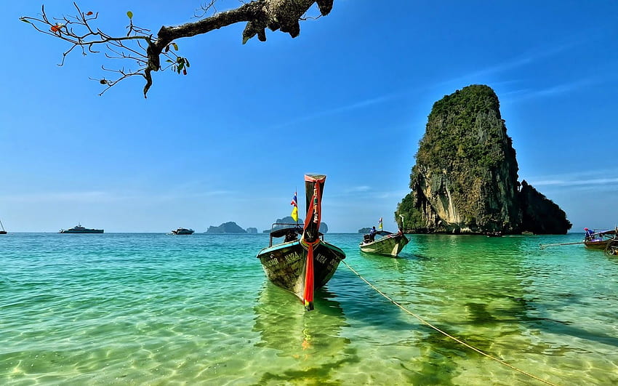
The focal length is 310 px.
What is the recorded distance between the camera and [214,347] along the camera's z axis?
5895 mm

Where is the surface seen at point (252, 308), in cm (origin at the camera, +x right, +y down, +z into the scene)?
(-158, 324, 884)

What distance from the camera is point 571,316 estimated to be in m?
7.66

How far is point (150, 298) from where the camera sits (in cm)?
1020

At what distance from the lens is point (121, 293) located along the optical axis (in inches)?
436

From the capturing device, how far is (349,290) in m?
11.6

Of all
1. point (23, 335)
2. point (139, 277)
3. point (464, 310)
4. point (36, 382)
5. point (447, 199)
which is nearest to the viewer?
point (36, 382)

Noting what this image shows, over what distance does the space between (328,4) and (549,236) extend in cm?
8798

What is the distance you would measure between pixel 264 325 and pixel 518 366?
16.1 feet

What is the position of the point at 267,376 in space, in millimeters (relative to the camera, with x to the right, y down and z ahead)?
(-617, 2761, 4727)

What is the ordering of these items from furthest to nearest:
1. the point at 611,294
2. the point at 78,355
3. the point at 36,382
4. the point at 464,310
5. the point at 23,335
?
the point at 611,294 > the point at 464,310 > the point at 23,335 > the point at 78,355 > the point at 36,382

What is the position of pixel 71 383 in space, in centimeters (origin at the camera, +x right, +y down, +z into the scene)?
(-349, 280, 463)

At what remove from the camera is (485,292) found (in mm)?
10609

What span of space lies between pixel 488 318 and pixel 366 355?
13.0 feet

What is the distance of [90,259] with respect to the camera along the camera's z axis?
78.6 feet

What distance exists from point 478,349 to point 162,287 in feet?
35.9

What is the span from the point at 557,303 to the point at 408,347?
6.18 metres

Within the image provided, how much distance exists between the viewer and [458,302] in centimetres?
920

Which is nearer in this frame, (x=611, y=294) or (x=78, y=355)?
(x=78, y=355)

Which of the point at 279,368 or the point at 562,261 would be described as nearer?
the point at 279,368

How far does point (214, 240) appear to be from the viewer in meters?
75.1

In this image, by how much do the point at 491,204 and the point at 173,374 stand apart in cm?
8145

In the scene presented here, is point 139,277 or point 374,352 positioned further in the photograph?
point 139,277
